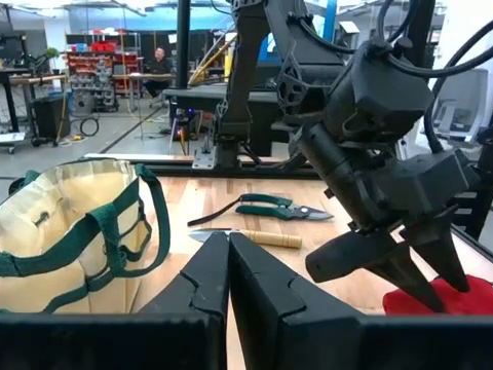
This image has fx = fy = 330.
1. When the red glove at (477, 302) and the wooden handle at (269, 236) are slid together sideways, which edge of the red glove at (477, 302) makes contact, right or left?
left
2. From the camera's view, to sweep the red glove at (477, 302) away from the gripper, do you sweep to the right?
yes
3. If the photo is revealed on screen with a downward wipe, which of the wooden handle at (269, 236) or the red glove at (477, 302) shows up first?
the wooden handle
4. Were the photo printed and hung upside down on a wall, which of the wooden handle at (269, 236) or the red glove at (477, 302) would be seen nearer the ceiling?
the red glove
